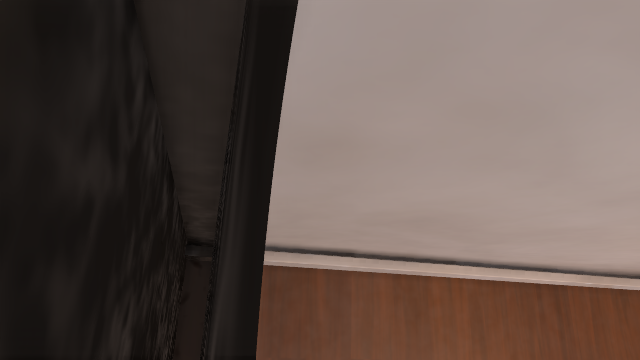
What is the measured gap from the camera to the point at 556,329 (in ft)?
4.761

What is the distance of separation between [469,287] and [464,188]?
3.052 ft

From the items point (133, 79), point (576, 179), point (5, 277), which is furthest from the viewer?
point (576, 179)

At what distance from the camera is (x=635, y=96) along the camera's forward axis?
353 millimetres

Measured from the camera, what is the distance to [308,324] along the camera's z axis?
1.236 meters

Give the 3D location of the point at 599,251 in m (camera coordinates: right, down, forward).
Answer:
(0.718, 0.184, 1.056)

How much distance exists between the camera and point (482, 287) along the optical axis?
1426mm

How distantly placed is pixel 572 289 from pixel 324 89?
1.563m

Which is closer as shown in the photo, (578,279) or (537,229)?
(537,229)

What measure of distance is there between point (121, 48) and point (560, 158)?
0.474m

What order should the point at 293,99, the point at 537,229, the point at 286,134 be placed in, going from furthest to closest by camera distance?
1. the point at 537,229
2. the point at 286,134
3. the point at 293,99

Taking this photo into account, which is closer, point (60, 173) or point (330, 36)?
point (60, 173)

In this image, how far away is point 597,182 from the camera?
0.562 m

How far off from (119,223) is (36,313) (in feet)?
0.442

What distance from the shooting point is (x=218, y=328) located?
6.5cm

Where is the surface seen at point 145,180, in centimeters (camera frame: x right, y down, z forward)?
(-16.3, 0.0, 38.5)

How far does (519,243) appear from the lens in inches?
39.10

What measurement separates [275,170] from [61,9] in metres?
0.408

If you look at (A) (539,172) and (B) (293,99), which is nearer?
(B) (293,99)

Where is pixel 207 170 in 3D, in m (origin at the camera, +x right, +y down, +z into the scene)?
(-0.157, -0.013, 0.573)

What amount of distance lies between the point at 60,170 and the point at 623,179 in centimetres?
63.5

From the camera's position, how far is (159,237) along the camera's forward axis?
1.751 feet

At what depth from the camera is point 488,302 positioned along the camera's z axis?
1414 mm
